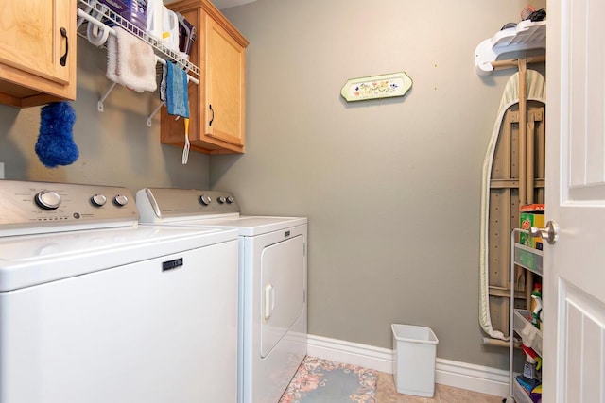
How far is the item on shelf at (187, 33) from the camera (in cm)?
161.9
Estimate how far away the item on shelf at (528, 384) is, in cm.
128.9
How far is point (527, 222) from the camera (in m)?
1.267
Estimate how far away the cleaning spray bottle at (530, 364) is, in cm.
130.0
